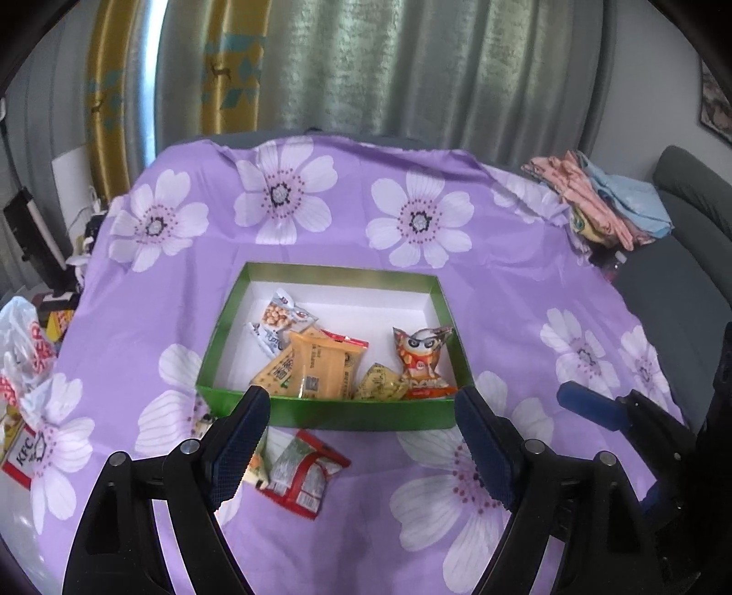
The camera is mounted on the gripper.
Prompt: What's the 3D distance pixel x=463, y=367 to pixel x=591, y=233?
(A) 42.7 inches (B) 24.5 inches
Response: B

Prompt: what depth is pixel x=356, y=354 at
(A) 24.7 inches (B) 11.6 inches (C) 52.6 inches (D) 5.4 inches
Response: B

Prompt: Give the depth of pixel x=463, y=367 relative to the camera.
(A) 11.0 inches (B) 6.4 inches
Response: A

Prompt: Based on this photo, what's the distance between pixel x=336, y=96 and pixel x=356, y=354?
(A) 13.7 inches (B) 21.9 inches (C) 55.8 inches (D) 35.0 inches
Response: D

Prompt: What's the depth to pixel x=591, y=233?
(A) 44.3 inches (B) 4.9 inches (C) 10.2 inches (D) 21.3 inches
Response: D

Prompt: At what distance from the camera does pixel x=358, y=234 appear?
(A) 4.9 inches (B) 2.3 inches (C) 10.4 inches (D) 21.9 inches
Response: D

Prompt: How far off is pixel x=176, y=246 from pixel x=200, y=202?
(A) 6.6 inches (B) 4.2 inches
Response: B

